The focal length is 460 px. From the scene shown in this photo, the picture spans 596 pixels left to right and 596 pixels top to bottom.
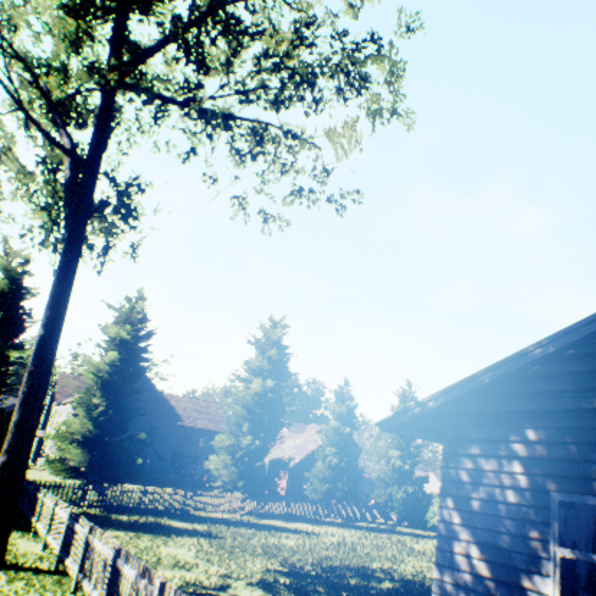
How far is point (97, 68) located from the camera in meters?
18.1

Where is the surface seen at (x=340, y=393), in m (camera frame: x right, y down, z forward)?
(3.62, 8.08, 37.36)

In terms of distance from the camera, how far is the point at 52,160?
17785 millimetres

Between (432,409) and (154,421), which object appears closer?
(432,409)

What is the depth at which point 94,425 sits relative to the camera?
26.4 metres

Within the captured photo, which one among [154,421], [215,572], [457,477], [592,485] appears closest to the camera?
[592,485]

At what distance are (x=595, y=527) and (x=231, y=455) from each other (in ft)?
78.7

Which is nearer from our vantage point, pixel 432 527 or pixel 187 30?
pixel 187 30

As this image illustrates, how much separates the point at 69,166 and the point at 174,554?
1301 cm

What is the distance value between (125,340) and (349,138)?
17024 mm

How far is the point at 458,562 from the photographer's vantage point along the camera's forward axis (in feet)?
22.5

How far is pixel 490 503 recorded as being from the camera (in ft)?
22.2

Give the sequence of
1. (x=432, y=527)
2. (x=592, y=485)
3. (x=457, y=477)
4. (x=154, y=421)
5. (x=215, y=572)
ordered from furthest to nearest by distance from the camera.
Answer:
(x=154, y=421) → (x=432, y=527) → (x=215, y=572) → (x=457, y=477) → (x=592, y=485)

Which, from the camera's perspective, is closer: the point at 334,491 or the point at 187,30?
the point at 187,30

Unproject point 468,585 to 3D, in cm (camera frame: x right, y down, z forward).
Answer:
(271, 459, 658)

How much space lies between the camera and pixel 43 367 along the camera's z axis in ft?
44.4

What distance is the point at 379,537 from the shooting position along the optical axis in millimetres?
24329

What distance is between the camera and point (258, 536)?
66.2 ft

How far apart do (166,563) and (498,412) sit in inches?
455

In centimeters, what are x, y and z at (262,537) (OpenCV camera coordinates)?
(-160, 1122, 2070)

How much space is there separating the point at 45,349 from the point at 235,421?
2088cm

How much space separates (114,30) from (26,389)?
9.91m

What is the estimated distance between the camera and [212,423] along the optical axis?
216 ft
